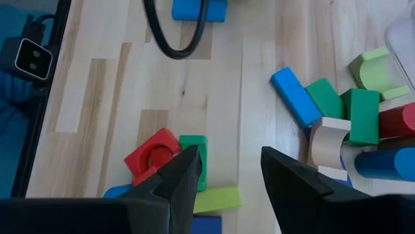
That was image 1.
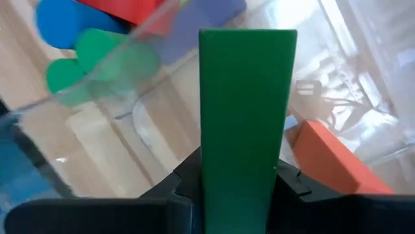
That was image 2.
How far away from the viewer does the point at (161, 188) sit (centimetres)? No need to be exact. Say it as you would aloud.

six centimetres

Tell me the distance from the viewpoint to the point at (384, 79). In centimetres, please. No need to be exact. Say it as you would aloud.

fifteen centimetres

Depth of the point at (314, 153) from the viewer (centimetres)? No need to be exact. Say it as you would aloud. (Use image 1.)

twenty-two centimetres

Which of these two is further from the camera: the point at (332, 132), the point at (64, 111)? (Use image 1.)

the point at (64, 111)

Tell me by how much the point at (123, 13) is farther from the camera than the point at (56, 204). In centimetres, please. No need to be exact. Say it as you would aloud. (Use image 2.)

eleven centimetres

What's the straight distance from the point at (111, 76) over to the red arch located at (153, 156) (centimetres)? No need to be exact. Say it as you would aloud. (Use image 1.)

fourteen centimetres

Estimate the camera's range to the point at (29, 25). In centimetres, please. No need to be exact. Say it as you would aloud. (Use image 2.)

nineteen centimetres

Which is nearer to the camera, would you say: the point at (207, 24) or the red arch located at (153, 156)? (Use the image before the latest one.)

the red arch located at (153, 156)

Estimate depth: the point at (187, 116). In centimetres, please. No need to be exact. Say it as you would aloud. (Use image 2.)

nineteen centimetres

